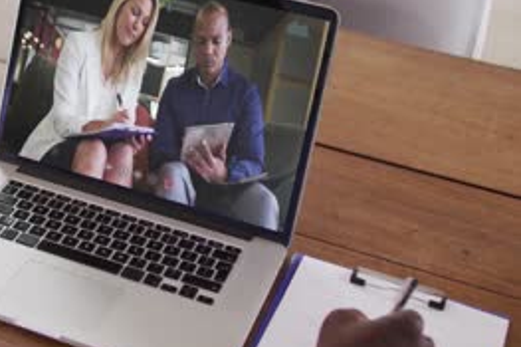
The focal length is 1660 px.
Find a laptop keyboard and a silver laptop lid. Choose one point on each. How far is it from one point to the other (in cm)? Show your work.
Laptop keyboard: pixel (109, 240), depth: about 175.2 cm
Silver laptop lid: pixel (165, 90), depth: about 178.9 cm
Difference across the image: about 17.1 cm
Depth difference = 178.9 - 175.2 = 3.7 cm
Total distance = sqrt(difference across the image^2 + depth difference^2) = sqrt(17.1^2 + 3.7^2) = 17.5 cm
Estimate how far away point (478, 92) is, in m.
2.081
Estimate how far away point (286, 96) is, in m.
1.759
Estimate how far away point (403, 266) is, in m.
1.759
